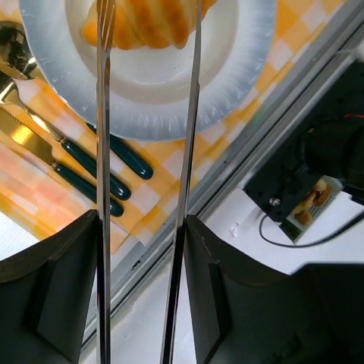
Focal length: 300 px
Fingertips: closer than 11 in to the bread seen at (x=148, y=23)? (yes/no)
Yes.
